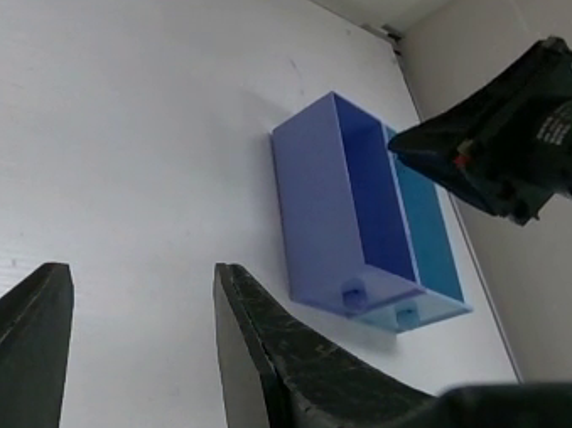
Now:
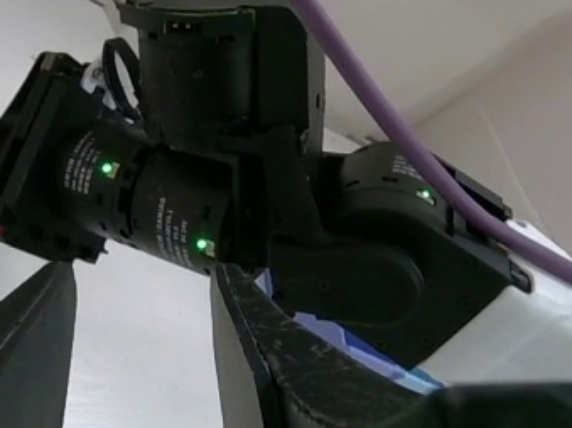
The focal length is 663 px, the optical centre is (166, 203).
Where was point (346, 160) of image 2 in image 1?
moved
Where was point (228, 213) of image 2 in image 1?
moved
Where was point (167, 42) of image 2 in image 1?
moved
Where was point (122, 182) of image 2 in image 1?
moved
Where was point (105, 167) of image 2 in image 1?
moved
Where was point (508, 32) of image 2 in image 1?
out of view
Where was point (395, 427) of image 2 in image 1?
on the gripper
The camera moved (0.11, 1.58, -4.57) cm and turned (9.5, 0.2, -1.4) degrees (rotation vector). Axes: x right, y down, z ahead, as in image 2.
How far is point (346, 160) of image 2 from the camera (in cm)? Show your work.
Match in image 1: it moved, so can't triangulate
Estimated depth ≈ 26.3 cm
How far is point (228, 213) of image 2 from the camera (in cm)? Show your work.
Match in image 1: it moved, so can't triangulate
Estimated depth ≈ 25.5 cm
